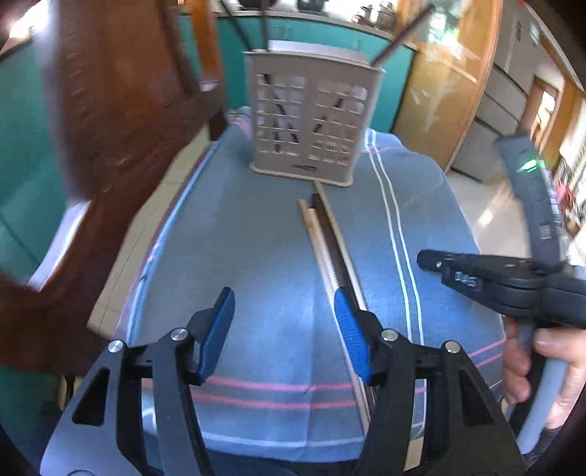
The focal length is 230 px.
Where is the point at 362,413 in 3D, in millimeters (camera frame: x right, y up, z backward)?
(56, -124, -112)

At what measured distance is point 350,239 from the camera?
8.64 inches

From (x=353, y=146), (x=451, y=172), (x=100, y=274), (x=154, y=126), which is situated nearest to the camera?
(x=100, y=274)

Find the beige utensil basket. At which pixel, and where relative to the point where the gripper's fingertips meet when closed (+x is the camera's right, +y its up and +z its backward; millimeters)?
[311, 121], offset (32, 158, -89)

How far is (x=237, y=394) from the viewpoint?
0.393ft

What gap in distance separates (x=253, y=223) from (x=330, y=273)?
0.09 metres

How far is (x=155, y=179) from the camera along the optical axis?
6.22 inches

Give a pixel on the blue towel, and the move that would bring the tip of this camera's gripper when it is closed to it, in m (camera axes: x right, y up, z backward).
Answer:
(256, 238), offset (-0.024, 0.032, -0.079)

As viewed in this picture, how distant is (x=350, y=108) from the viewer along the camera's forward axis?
200mm

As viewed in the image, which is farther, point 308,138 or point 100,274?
point 308,138

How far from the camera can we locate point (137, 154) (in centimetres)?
13.5

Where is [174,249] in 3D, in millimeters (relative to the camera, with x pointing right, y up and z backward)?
(-98, -13, -187)

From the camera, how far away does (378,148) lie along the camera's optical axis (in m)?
0.34

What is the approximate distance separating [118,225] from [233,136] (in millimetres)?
223

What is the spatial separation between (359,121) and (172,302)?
249 millimetres

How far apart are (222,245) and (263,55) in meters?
0.19

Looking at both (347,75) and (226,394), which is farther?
(347,75)

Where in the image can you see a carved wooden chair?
(91, 121)

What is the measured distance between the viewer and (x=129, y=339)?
123 mm

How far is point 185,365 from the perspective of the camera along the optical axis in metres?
0.06
